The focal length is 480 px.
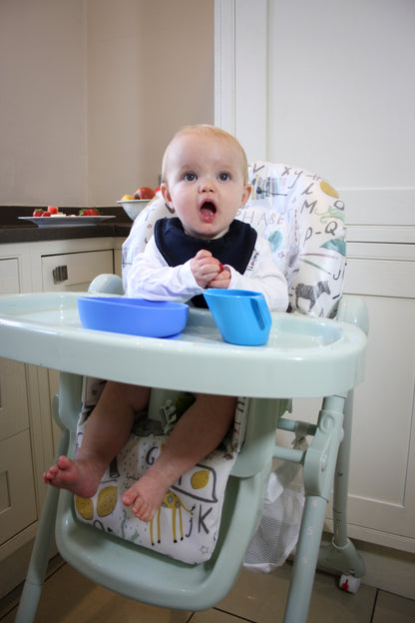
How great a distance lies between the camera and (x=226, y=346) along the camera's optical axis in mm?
537

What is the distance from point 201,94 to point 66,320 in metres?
1.46

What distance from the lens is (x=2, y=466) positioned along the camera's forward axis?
127 centimetres

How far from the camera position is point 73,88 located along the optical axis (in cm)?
210

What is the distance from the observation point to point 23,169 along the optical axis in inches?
73.5

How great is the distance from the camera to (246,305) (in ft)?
1.99

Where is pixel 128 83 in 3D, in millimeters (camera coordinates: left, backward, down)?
(340, -2076, -977)

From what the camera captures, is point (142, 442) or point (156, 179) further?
point (156, 179)

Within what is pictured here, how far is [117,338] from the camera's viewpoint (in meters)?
0.54

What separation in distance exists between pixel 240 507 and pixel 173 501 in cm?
10

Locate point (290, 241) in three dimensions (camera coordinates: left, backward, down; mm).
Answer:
(-178, -1037, -151)

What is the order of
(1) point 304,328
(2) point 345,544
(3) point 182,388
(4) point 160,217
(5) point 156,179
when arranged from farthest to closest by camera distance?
(5) point 156,179 > (2) point 345,544 > (4) point 160,217 > (1) point 304,328 > (3) point 182,388

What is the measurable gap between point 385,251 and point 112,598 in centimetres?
121

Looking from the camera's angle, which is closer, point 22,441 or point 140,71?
point 22,441

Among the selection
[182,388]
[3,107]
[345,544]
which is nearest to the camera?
[182,388]

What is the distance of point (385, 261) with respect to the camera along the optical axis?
51.1 inches

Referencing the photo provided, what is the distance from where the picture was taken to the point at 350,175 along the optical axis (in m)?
1.30

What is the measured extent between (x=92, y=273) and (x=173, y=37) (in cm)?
109

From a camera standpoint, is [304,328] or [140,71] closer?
[304,328]

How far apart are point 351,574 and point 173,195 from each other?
116cm

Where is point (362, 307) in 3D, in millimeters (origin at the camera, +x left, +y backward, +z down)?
(-285, -890, -8)

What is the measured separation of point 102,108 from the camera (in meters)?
2.15

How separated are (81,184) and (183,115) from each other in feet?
1.84
